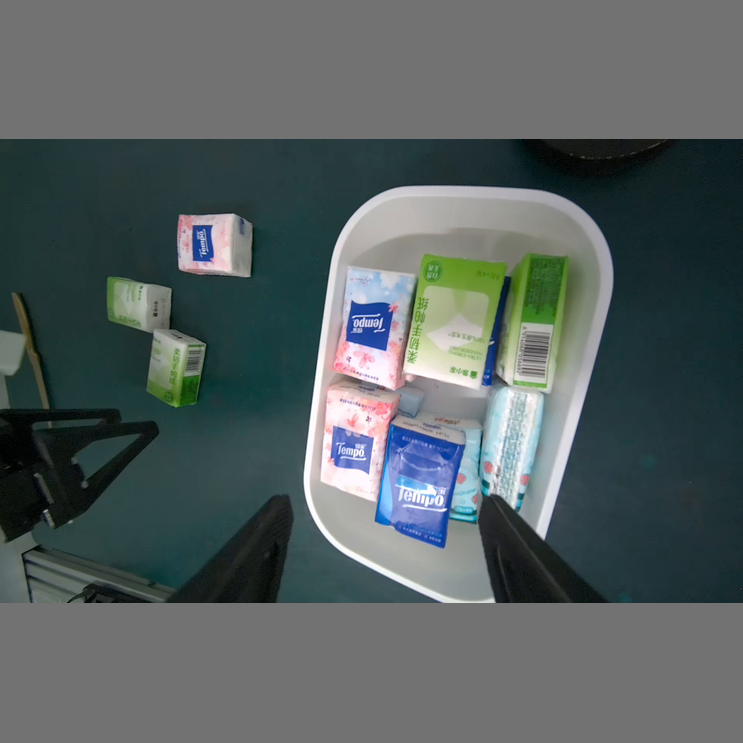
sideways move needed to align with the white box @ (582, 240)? For the white box @ (582, 240): 106 millimeters right.
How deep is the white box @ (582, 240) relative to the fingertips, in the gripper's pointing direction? Around 94 millimeters to go.
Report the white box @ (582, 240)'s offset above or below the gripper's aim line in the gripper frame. A correction of 82 millimeters up.
